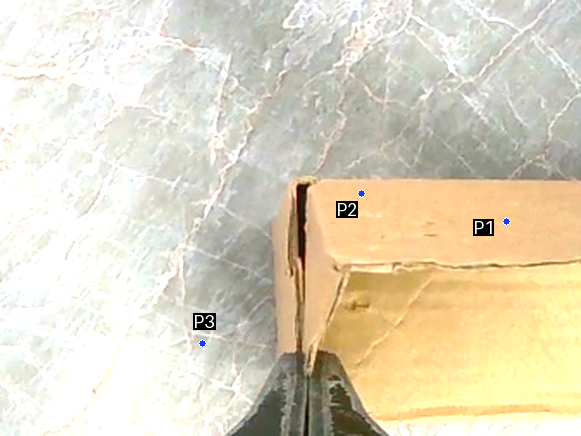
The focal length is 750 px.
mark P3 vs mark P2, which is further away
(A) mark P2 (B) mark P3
B
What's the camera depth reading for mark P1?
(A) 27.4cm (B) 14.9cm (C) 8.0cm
B
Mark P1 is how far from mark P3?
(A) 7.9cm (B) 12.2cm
B
